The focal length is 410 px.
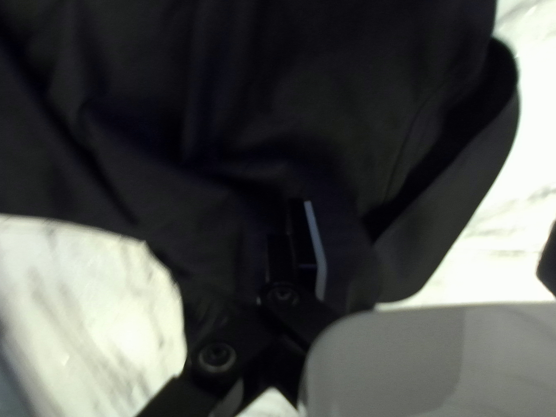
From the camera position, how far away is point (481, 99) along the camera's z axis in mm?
219

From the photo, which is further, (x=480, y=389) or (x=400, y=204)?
(x=400, y=204)

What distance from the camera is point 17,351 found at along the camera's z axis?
0.475 metres

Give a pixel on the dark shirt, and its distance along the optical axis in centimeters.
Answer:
(312,92), 24.3 centimeters

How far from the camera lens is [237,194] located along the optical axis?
0.868 ft

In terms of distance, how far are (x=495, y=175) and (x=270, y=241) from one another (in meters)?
0.159

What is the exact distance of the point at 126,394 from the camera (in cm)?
43.7

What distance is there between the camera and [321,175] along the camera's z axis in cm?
25.6

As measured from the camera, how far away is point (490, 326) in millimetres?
80

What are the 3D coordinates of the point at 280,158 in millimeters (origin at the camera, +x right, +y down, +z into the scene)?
(2, -30, 260)

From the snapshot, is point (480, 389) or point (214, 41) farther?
point (214, 41)

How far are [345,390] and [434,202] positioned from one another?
190 millimetres

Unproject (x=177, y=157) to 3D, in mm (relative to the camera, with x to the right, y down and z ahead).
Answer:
(-67, -34, 281)

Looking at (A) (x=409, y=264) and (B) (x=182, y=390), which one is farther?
(A) (x=409, y=264)

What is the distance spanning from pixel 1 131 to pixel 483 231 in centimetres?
36.3

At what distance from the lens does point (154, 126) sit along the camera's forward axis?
291 mm

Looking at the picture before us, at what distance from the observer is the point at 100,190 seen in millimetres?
296

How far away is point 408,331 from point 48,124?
0.977 feet
